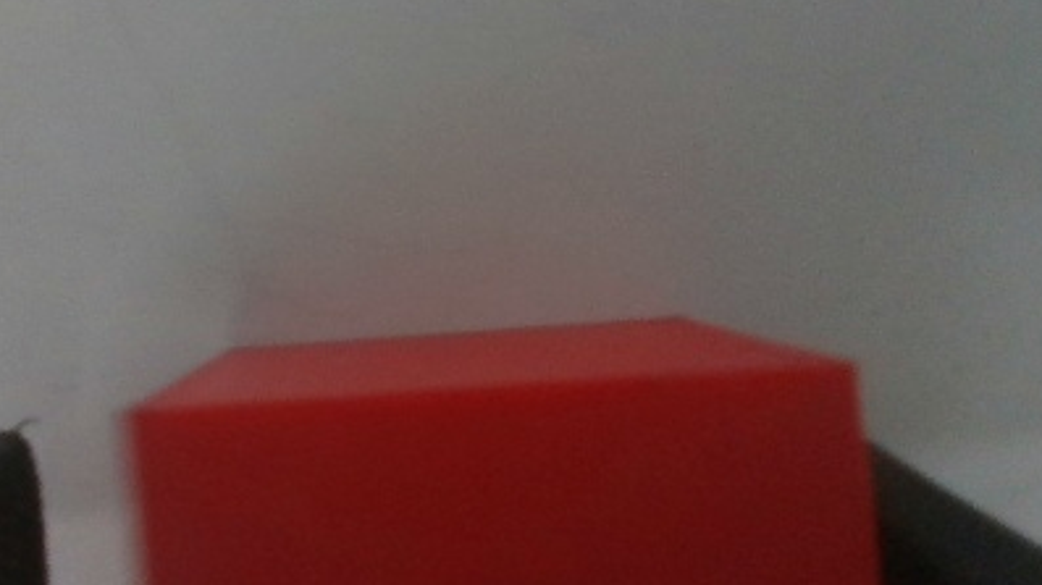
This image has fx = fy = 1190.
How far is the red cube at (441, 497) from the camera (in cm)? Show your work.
True span ≈ 5.7 cm
Endpoints: (140, 497), (870, 497)
Apparent span = 870 − 140 = 730 px
Distance from the camera = focal length × true span / apparent span = 1190 × 5.7 / 730 = 9.3 cm
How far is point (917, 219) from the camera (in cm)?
12.9
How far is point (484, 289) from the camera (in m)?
0.131
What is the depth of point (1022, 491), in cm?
12.8
